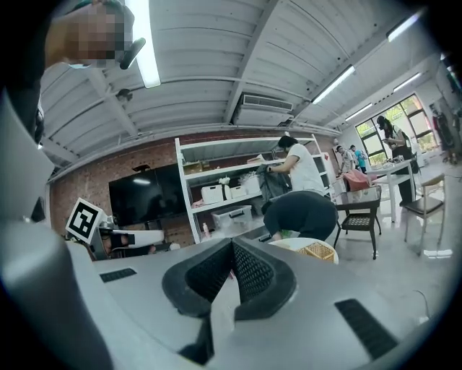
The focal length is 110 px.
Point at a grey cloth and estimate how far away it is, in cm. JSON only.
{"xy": [273, 184], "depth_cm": 152.2}
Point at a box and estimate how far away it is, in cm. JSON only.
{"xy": [212, 194], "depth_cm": 136.4}
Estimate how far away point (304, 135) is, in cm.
308.7
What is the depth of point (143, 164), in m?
1.756
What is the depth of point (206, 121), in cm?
235.1
